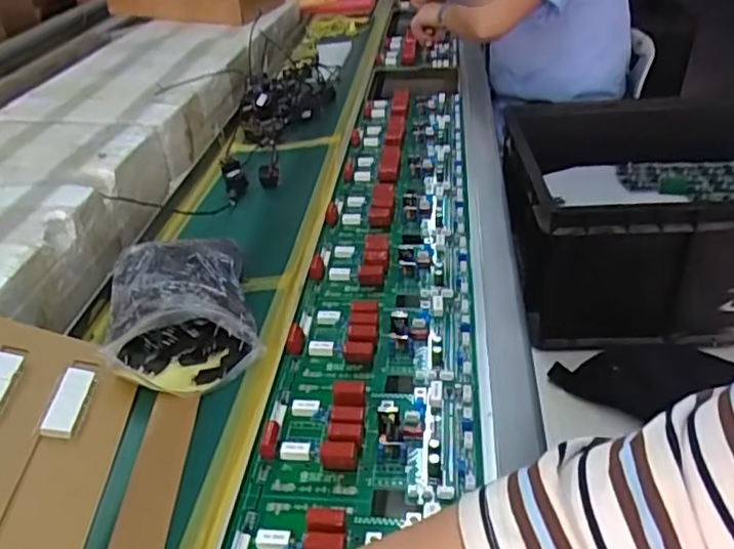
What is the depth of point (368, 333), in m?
0.594
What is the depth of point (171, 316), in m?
0.570
